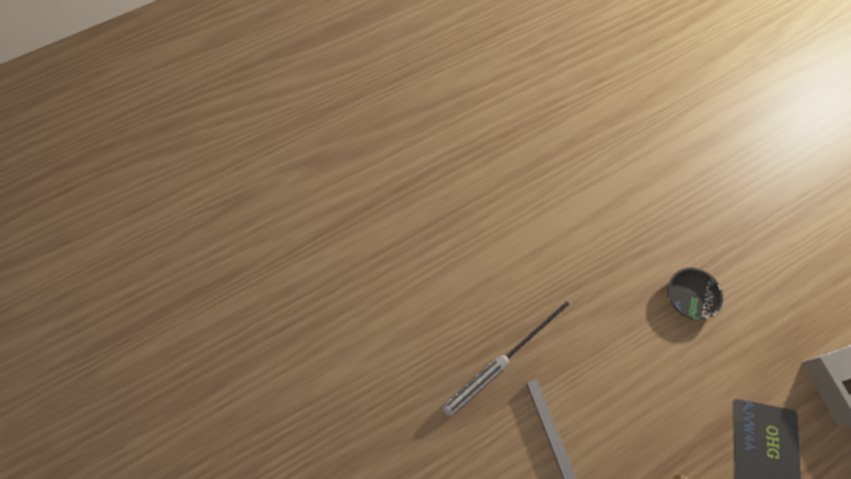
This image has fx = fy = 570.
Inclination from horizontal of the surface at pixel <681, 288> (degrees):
1
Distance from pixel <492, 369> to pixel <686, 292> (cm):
20
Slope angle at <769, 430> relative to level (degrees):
0
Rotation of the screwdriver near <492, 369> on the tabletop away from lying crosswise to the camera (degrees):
40
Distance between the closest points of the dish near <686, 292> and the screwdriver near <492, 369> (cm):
9
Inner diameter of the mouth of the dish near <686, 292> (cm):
5
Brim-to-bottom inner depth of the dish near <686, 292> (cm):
1
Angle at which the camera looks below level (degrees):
67
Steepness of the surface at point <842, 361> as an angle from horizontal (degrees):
0
